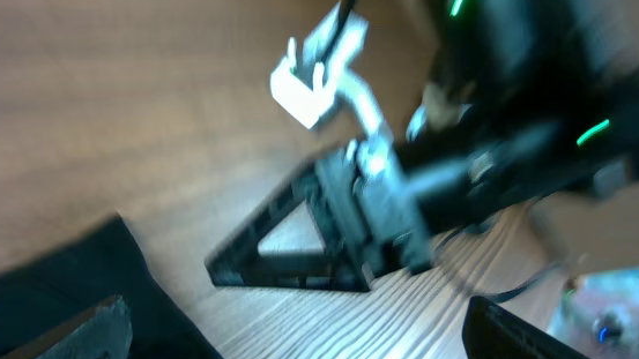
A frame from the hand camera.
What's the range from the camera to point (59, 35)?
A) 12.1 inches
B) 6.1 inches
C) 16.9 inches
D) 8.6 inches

A

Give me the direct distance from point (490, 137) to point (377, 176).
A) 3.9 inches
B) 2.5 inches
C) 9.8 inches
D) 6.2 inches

B

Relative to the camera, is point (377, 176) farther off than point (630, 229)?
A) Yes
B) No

B

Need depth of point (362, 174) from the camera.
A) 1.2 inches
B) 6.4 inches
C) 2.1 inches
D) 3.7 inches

B

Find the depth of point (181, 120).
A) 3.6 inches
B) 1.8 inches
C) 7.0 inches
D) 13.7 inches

D

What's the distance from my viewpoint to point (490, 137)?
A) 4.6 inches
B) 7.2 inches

B

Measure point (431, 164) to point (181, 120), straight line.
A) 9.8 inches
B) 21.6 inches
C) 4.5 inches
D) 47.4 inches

A

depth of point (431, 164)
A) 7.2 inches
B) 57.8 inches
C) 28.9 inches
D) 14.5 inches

A

